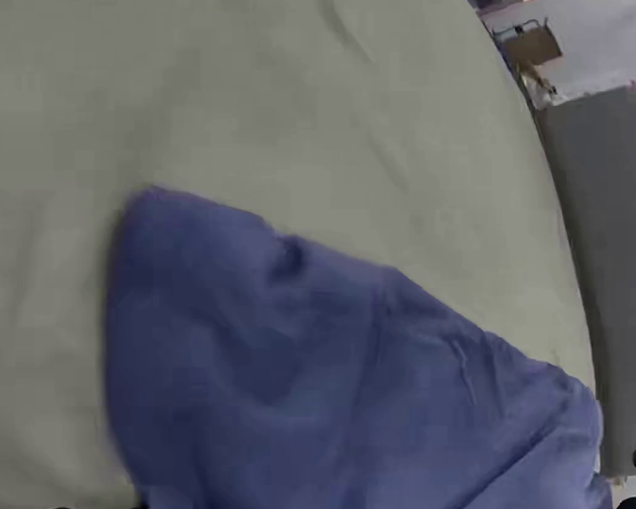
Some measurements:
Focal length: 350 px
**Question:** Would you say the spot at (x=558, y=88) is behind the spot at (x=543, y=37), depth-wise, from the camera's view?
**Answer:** Yes

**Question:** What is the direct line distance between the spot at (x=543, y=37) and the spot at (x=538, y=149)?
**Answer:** ~484.1 centimetres

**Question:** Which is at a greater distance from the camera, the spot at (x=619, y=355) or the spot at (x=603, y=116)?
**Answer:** The spot at (x=603, y=116)

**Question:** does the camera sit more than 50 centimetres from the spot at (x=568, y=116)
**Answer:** Yes

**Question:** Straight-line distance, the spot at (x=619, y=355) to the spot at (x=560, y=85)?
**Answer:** ~817.8 centimetres

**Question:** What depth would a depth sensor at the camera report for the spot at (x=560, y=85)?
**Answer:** ~612.4 centimetres

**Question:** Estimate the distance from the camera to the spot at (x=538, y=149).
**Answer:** ~98.1 centimetres

